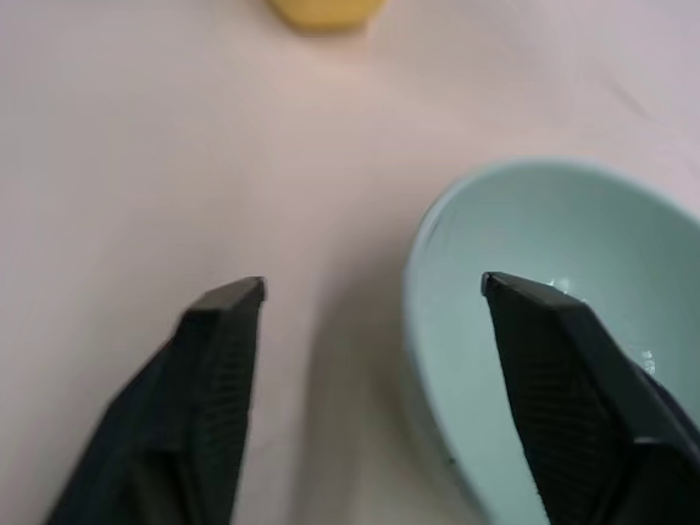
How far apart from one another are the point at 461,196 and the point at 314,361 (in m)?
0.063

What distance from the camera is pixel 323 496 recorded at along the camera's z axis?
0.413 feet

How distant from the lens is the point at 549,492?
75 mm

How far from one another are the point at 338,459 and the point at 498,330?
61 millimetres

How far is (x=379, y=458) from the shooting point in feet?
0.427

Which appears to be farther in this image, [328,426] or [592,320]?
[328,426]

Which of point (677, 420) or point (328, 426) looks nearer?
point (677, 420)

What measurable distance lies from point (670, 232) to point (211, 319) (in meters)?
0.155

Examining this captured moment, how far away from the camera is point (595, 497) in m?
0.064

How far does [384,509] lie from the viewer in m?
0.126

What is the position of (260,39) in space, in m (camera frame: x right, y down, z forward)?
(-0.039, -0.098, 0.208)

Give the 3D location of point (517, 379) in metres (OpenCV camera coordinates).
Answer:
(0.030, 0.021, 0.086)

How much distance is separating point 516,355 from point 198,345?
0.179 ft

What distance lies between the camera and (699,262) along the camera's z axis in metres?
0.158

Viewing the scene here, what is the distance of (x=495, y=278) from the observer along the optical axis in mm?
98

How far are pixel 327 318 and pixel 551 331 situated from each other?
8.5 cm

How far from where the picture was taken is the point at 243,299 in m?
0.084

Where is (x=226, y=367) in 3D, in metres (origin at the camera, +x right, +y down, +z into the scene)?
(-0.019, 0.016, 0.073)

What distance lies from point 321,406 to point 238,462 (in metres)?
0.059

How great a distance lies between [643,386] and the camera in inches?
2.44

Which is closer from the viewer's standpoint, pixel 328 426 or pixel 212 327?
pixel 212 327
